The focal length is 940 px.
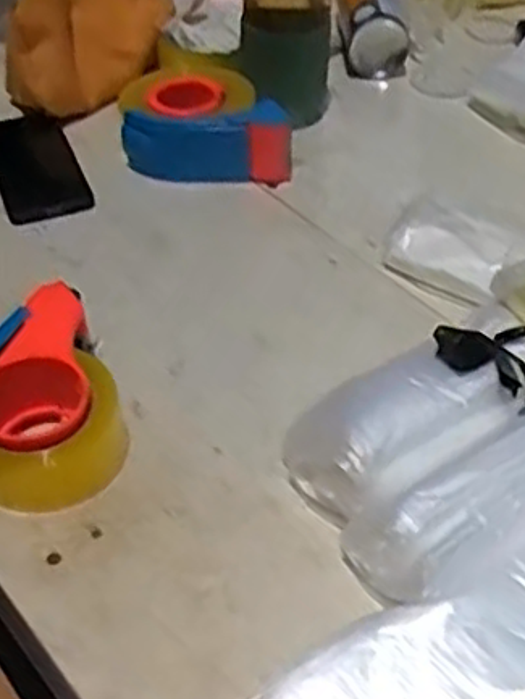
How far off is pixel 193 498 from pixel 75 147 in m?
0.456

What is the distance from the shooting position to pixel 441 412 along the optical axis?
1.991 ft

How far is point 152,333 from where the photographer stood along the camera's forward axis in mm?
733

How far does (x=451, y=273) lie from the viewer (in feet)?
2.500

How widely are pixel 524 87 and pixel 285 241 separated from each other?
0.308 m

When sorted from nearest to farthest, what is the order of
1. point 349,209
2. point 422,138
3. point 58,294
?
point 58,294 < point 349,209 < point 422,138

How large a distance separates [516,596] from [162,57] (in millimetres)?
691

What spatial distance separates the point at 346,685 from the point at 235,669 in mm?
67

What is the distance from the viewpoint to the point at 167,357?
71.8 centimetres

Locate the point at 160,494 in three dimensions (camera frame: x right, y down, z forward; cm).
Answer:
(-6.8, 9.7, 61.7)

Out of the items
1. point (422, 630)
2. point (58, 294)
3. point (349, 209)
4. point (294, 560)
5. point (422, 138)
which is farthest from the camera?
point (422, 138)

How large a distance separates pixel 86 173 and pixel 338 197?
9.41 inches

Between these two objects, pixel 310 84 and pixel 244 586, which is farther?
pixel 310 84

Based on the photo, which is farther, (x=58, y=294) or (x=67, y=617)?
(x=58, y=294)

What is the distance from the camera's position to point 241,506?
61.0 cm

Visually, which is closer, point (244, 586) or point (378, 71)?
point (244, 586)

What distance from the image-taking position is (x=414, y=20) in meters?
1.080

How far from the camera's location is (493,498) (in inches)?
22.16

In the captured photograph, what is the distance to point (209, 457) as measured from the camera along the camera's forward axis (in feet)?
2.127

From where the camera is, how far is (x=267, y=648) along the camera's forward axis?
1.760ft

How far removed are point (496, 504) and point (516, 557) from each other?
0.035 meters

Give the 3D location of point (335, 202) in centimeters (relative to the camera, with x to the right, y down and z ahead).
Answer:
(6.8, -13.5, 90.3)

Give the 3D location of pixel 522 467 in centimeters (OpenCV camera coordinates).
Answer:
(16.3, 7.5, 58.7)
